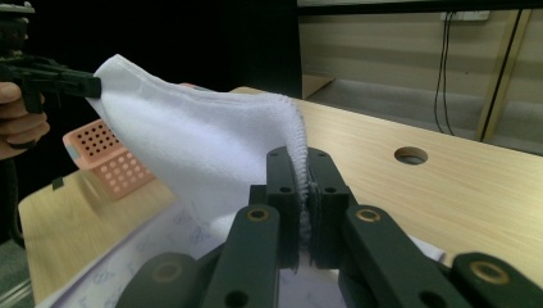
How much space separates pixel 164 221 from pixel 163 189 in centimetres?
9.0

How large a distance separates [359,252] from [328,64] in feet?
5.880

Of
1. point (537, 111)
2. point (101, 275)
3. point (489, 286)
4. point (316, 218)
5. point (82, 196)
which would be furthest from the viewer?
point (537, 111)

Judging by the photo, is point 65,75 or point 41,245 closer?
point 65,75

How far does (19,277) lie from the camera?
1237 mm

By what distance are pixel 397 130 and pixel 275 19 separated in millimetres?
1009

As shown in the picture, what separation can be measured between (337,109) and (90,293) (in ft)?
1.757

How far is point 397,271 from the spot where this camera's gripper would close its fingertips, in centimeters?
6.5

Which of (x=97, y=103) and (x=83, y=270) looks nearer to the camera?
(x=97, y=103)

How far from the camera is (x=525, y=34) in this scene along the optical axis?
1074 millimetres

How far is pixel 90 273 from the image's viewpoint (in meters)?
0.370

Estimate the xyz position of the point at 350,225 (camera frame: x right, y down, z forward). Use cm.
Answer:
(1.9, 1.7, 6.7)

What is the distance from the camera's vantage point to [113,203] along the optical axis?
1.618 ft

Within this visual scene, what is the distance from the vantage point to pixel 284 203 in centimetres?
7.6

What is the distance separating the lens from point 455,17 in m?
1.186

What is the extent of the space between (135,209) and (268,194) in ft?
1.513

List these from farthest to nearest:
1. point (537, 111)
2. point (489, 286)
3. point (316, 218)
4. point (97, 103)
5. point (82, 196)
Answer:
point (537, 111), point (82, 196), point (97, 103), point (316, 218), point (489, 286)

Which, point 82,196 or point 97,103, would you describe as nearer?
point 97,103

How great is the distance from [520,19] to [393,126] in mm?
1006

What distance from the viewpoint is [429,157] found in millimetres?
438

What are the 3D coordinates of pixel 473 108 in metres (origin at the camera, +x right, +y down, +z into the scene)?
(1.026, -0.229, 1.402)

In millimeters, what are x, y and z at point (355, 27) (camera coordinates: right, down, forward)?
(454, -678, 1494)

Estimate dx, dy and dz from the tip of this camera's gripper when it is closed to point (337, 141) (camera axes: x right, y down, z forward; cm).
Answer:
(11.5, -2.9, 40.8)

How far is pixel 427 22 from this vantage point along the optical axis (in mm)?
1260

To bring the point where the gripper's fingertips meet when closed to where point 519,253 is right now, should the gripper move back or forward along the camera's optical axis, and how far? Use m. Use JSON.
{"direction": "forward", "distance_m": 0.180}

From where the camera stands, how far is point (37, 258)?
41.7 cm

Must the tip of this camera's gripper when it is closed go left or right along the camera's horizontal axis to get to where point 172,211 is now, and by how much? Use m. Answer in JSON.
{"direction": "left", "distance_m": 0.165}
